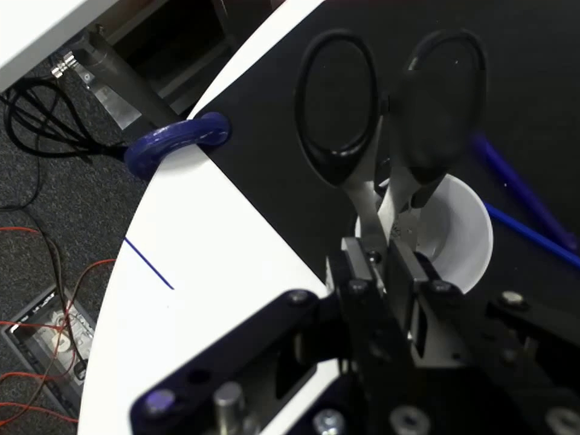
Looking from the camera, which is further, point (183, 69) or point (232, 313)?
point (183, 69)

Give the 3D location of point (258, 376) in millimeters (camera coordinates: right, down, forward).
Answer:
(-7, 38, 99)

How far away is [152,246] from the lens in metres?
0.377

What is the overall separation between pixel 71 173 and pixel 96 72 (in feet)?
2.508

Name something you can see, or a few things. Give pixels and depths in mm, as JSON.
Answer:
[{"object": "black mat", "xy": [267, 130], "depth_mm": 377}, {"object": "mug", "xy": [460, 232], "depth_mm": 296}]

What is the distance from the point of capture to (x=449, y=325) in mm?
104

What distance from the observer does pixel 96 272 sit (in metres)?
1.105

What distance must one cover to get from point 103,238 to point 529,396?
1169mm

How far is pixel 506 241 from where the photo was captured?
0.359 meters

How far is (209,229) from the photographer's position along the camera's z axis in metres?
0.375

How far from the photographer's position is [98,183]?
1.119m

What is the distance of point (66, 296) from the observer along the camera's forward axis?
1104mm

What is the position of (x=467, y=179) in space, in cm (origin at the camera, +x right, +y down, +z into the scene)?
(15.8, -3.4, 36.6)

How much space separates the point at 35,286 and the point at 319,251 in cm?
103.2

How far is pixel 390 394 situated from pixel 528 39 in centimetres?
40.7

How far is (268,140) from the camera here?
1.235 ft

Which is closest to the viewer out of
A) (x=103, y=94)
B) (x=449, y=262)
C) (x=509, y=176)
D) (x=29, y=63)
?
(x=449, y=262)

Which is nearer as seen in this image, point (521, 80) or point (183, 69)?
point (521, 80)
